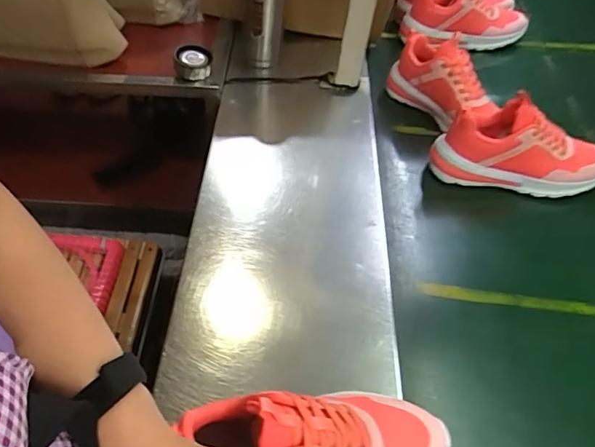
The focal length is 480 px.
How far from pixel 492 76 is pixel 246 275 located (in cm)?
80.1

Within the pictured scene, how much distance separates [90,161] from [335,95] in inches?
27.22

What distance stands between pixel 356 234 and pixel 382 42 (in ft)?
2.206

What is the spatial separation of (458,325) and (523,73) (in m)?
0.644

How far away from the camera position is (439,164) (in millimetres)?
818

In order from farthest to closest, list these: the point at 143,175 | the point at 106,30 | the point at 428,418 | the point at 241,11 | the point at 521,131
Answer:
the point at 143,175 > the point at 241,11 > the point at 106,30 > the point at 521,131 > the point at 428,418

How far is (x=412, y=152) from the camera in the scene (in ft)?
2.946

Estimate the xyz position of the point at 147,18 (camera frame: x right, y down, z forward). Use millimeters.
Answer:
(-314, -424, 977)

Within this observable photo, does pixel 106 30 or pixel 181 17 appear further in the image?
pixel 181 17

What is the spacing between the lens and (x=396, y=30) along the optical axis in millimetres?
1163

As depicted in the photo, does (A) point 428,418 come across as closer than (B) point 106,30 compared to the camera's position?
Yes

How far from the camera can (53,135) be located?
1.199m

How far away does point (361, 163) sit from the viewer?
0.778 m

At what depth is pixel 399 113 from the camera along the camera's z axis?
0.948m

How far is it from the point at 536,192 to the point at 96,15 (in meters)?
0.782

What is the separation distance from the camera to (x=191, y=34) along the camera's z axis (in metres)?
1.023

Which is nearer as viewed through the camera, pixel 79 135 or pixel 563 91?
pixel 563 91

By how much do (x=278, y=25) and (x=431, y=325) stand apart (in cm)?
60.8

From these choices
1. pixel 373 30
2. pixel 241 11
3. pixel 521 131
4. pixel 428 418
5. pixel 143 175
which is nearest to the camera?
pixel 428 418

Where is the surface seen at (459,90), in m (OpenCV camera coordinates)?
(0.261, -0.218, 0.853)

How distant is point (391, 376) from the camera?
54.1 cm

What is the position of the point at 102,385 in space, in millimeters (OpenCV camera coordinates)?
(-126, 105, 290)

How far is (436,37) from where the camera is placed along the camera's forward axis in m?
1.073
